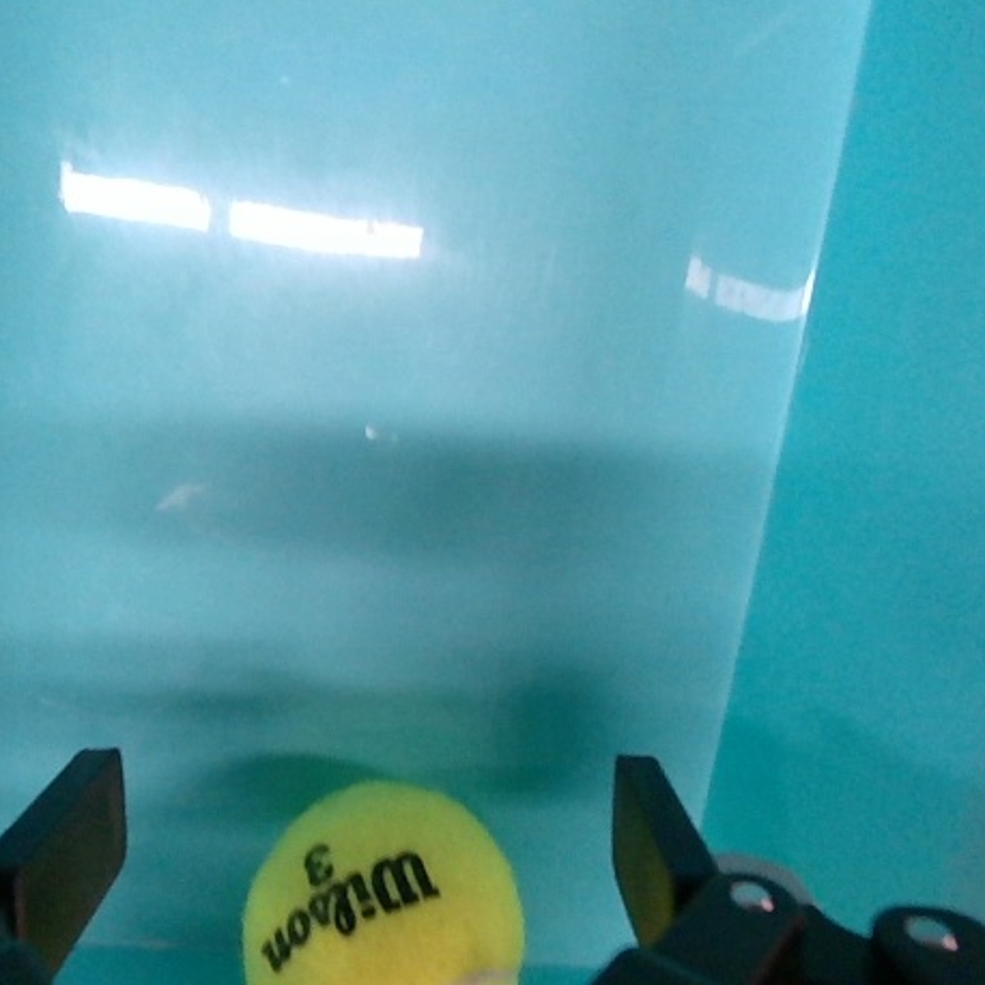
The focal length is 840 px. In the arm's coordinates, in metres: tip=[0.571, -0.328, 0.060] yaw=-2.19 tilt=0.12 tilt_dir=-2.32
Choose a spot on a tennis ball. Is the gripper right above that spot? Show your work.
Tennis ball: pixel (386, 887)
Spot straight below the gripper: (361, 666)
Error right in the picture ≈ 0.001 m
Error up in the picture ≈ -0.021 m
Picture right, in the arm's axes = (cos(yaw), sin(yaw)) = (cos(-2.19), sin(-2.19)) = (-0.580, -0.814)
Picture up, in the arm's axes = (-sin(yaw), cos(yaw)) = (0.814, -0.580)
Move = error right * picture right + error up * picture up = 0.001 * (-0.580, -0.814) + (-0.021) * (0.814, -0.580) = (-0.018, 0.011) m
New position = tip + move = (0.571, -0.328) + (-0.018, 0.011) = (0.553, -0.317) m
Length of the move = sqrt((-0.018)^2 + 0.011^2) = 0.021 m
Lined up (within 0.02 m)? 0.021 >= 0.02, so no
